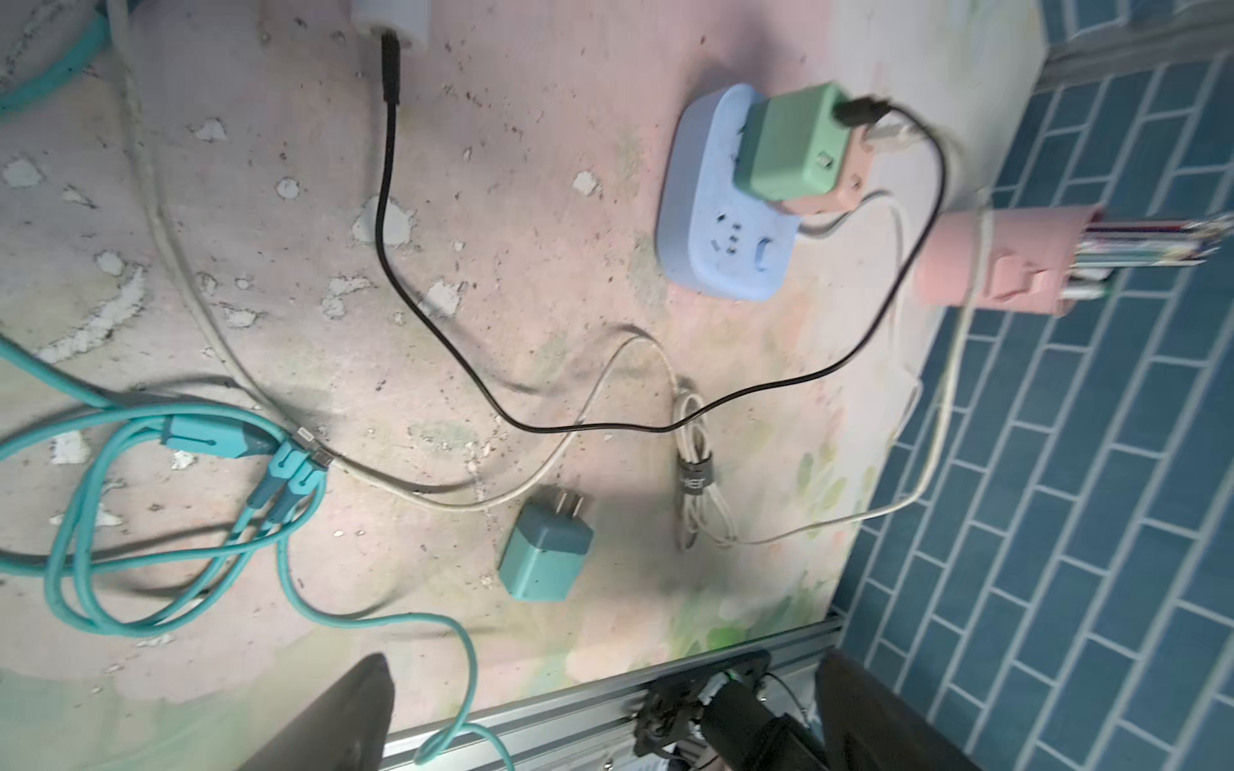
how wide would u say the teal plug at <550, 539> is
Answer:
2 inches
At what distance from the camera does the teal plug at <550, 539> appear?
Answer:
9 inches
